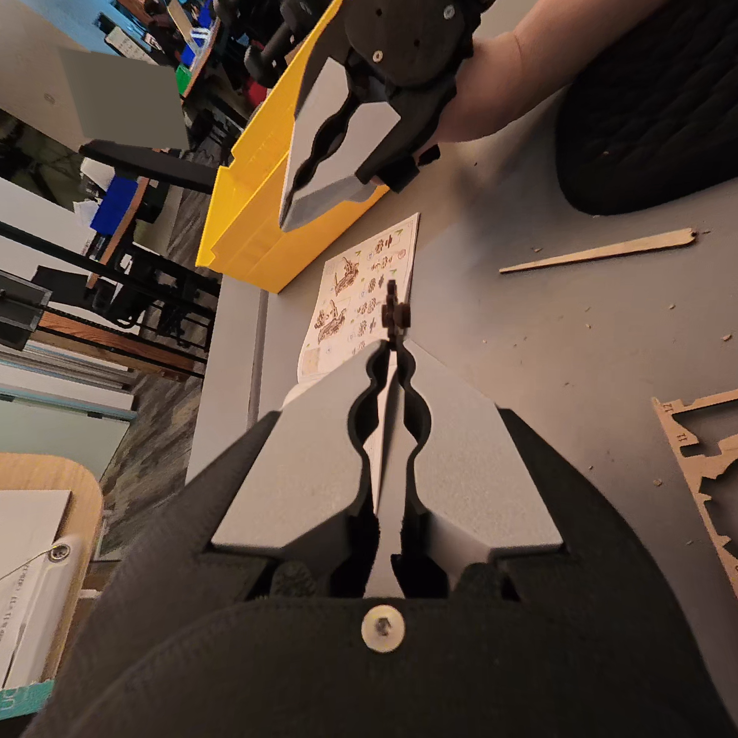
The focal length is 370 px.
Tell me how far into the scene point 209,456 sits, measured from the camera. 494 mm from the camera.
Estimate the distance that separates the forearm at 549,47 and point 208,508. I get 315 mm.
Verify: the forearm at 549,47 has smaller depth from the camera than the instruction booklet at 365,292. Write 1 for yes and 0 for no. 1
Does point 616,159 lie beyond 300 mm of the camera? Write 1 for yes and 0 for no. 0
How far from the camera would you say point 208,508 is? Maybe 73 mm.
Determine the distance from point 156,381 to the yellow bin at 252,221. Approximately 3830 mm.
